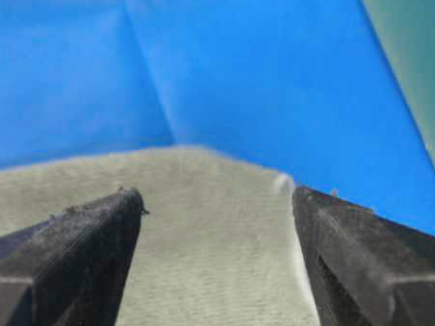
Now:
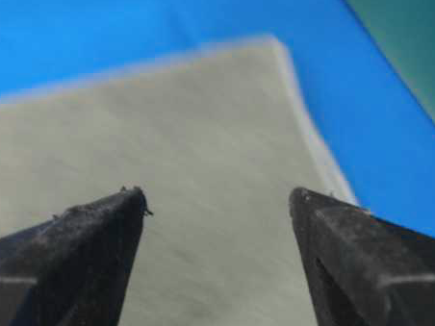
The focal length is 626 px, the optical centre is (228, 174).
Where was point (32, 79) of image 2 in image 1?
out of view
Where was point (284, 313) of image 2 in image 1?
out of view
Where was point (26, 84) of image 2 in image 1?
out of view
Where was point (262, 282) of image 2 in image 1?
out of view
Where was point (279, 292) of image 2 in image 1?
out of view
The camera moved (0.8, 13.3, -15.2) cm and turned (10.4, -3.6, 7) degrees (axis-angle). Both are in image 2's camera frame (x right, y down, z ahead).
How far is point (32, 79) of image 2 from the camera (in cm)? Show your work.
Same point in image 1: out of view, so can't triangulate
Depth ≈ 44.8 cm
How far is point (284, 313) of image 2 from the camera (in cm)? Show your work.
Same point in image 1: out of view, so can't triangulate
Depth ≈ 35.3 cm
